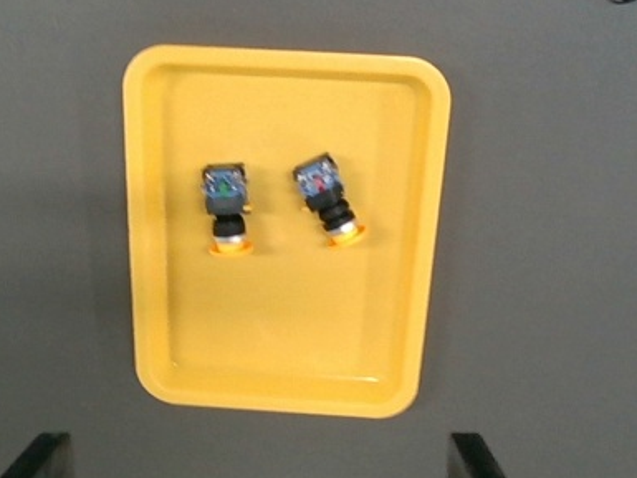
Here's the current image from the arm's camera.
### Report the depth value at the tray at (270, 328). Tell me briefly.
Roughly 0.619 m.

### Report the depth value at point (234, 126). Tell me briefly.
Roughly 0.553 m.

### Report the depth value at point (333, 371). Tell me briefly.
Roughly 0.634 m.

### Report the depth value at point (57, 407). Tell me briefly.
Roughly 0.656 m.

